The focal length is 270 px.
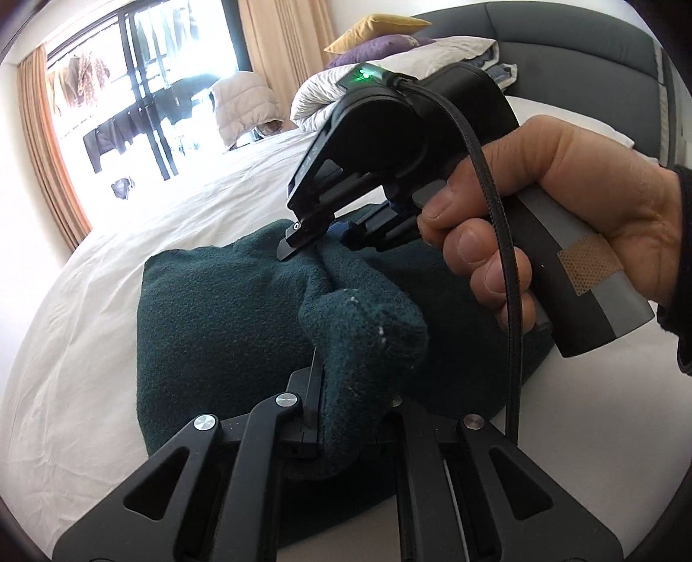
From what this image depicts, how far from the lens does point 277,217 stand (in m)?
0.392

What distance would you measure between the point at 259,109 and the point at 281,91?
0.343 metres

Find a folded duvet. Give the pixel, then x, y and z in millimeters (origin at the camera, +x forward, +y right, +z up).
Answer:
(329, 95), at (911, -53, 745)

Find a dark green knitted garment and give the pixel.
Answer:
[225,329]

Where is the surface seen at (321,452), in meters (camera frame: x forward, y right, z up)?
(0.066, -0.006, -0.052)

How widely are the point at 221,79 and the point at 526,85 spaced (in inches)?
76.67

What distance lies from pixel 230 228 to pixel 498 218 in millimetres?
407

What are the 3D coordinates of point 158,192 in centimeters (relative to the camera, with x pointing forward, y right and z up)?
(93.0, -81.5, 37.6)

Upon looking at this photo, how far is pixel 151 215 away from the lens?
63.6cm

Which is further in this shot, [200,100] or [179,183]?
[200,100]

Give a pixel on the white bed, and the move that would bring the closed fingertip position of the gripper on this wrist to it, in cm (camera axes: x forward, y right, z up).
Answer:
(130, 242), offset (36.7, -52.0, 11.9)

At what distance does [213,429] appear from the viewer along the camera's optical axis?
0.061 m

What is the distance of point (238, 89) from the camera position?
4.879ft

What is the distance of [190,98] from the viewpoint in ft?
6.033

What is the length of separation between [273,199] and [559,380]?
48.3 centimetres

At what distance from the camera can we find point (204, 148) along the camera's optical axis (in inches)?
85.20

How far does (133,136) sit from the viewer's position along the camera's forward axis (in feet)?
5.440

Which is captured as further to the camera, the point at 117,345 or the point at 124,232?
the point at 124,232

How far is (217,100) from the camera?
1.463 m

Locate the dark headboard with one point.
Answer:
[584,48]

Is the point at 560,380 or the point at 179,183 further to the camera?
the point at 179,183
